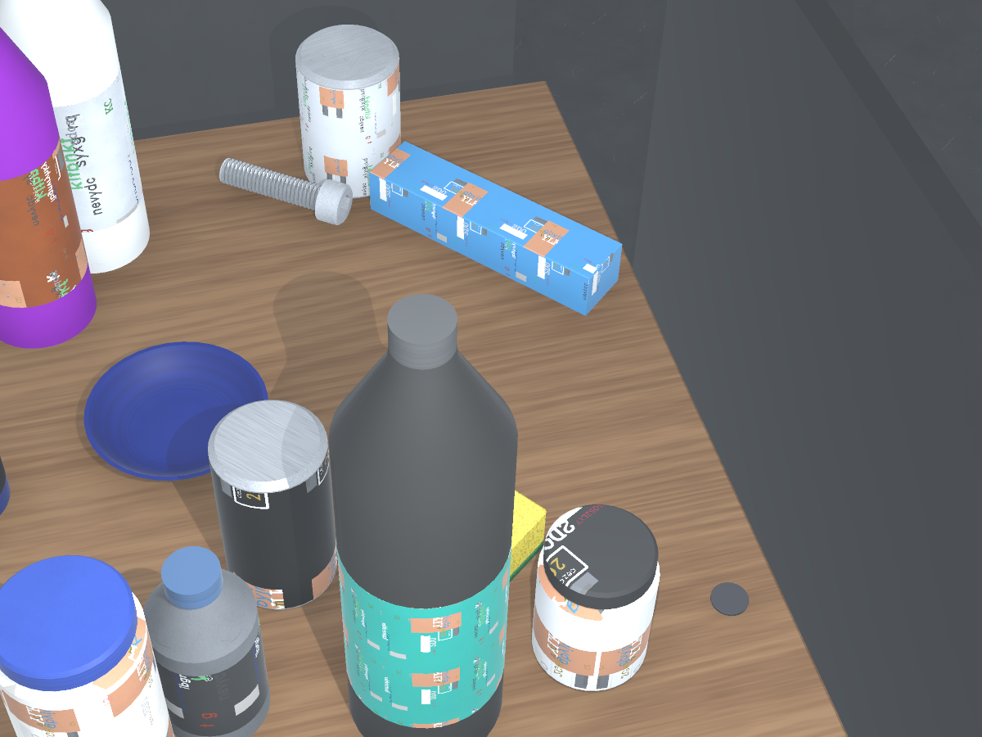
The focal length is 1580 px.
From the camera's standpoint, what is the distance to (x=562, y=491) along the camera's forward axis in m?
1.01

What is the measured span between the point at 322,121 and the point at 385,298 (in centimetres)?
13.6

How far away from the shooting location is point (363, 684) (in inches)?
33.05

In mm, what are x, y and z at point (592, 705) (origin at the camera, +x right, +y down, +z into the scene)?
(58, 193, 904)

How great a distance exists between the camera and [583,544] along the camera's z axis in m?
0.86

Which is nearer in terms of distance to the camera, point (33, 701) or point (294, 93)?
point (33, 701)

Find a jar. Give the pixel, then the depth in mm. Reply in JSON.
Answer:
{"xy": [78, 653], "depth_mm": 744}

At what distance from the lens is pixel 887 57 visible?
2.37 meters

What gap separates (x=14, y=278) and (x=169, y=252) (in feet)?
0.47

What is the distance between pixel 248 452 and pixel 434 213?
0.33 m

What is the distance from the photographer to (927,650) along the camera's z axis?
3.331ft

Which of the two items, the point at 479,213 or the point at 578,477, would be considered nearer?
the point at 578,477

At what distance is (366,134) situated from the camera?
3.740ft

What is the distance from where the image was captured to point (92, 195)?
1.07 m

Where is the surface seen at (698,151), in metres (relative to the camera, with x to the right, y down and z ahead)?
(0.167, -0.174, 1.268)

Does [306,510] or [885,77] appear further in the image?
[885,77]

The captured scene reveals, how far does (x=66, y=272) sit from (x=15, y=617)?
0.35 metres

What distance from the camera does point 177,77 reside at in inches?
53.05

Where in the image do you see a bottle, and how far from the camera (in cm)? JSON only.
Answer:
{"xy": [208, 647], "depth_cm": 81.1}
